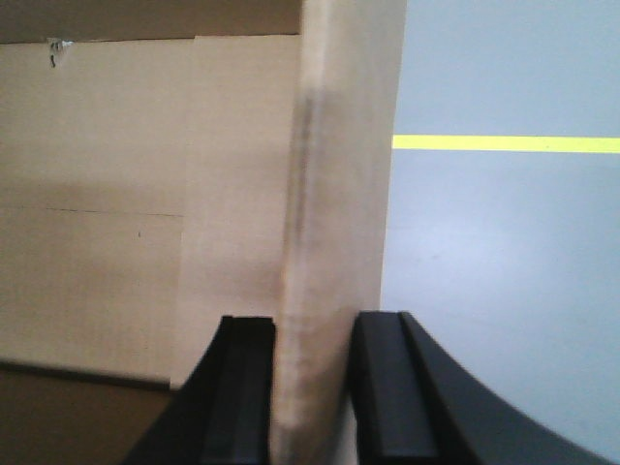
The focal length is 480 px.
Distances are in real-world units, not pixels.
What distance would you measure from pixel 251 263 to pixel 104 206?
0.407 feet

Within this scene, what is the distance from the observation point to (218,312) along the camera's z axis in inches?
13.11

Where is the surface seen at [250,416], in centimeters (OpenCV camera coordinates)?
(-1.0, 3.3, 7.9)

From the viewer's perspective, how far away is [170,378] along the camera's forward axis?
341 mm

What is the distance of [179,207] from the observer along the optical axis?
13.73 inches

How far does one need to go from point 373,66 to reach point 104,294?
11.96 inches

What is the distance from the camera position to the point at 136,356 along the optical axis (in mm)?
349

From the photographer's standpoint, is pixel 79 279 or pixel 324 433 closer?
pixel 324 433

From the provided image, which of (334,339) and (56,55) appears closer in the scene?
(334,339)

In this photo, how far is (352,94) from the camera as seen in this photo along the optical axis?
0.315ft

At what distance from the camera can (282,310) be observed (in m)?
0.078

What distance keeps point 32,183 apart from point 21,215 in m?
0.026

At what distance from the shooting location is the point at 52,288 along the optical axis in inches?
14.45

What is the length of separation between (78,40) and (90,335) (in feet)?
0.728

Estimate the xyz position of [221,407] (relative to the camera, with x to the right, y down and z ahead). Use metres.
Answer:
(-0.015, 0.032, 0.081)

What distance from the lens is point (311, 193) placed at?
78 millimetres
